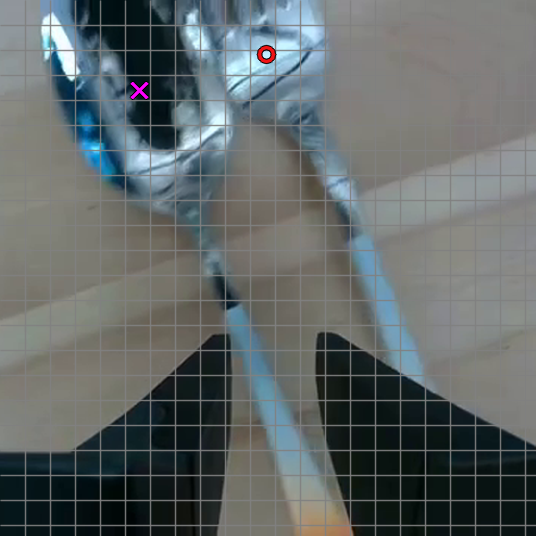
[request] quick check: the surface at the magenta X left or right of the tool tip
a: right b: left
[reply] b
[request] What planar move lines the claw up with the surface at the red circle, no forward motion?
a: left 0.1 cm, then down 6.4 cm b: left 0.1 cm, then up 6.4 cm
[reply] b
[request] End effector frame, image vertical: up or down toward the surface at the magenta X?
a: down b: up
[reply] b
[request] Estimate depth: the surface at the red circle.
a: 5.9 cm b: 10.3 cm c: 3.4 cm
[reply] b
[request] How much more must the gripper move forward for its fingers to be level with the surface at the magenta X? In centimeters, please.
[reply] 0.8 cm
